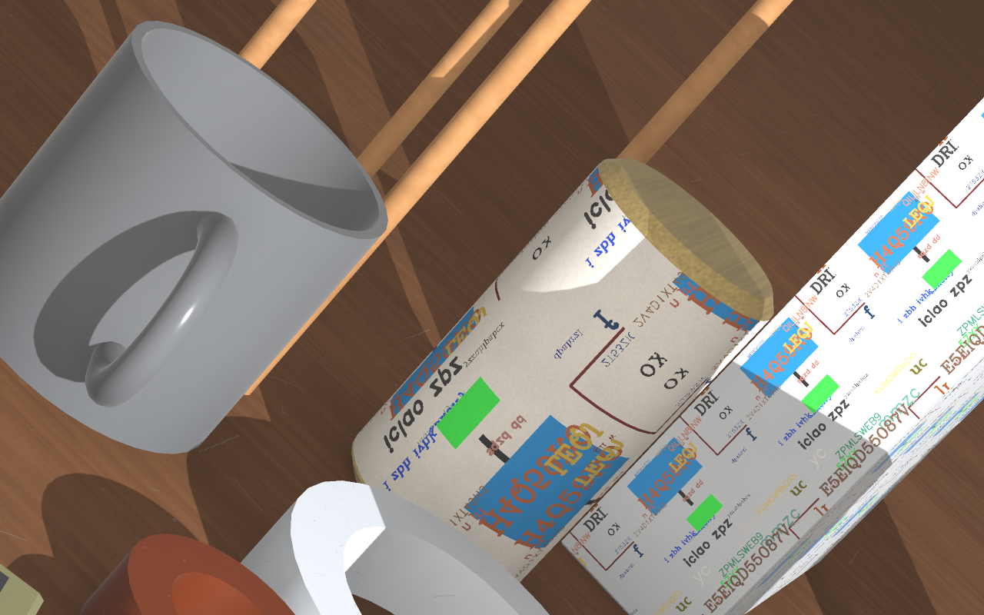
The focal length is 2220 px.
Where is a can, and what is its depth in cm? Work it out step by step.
Pixel: (568, 364)
Edge pixels: (438, 516), (710, 212)
Size in pixels = √((710 - 438)² + (516 - 212)²) = 408 px
Real size ≈ 12.0 cm
Distance = focal length · real size / size in pixels = 2220 · 12.0 / 408 = 65.3 cm
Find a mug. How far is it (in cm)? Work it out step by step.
Pixel: (167, 215)
Edge pixels: (42, 145), (288, 342)
Size in pixels = √((288 - 42)² + (342 - 145)²) = 315 px
Real size ≈ 8.1 cm
Distance = focal length · real size / size in pixels = 2220 · 8.1 / 315 = 57.1 cm
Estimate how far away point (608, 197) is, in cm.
61.5
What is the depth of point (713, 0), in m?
1.92
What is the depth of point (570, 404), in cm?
62.0
